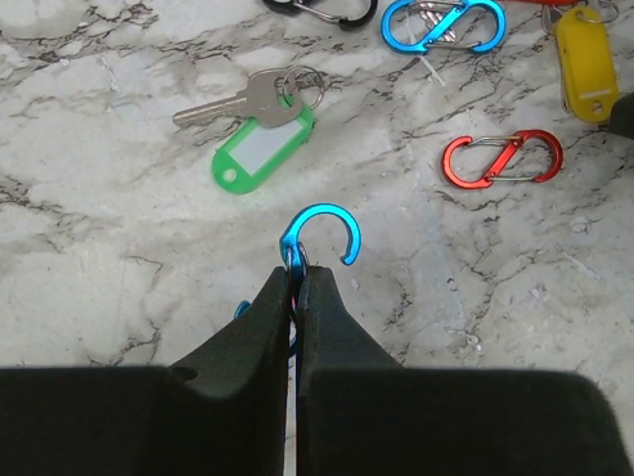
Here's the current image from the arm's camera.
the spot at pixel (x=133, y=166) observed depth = 0.207 metres.
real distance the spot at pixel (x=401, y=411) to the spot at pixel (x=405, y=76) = 0.197 metres.
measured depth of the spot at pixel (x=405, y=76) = 0.209 metres.
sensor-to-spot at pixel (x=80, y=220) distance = 0.206 metres.
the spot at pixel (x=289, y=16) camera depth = 0.208 metres.
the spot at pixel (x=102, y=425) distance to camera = 0.031 metres.
